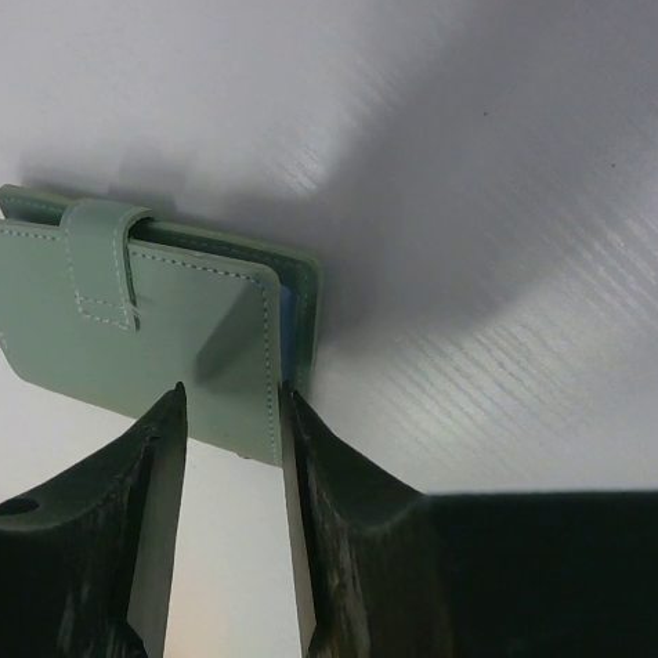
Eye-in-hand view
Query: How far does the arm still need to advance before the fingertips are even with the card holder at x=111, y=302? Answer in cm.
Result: 2.2cm
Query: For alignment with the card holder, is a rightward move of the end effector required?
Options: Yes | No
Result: No
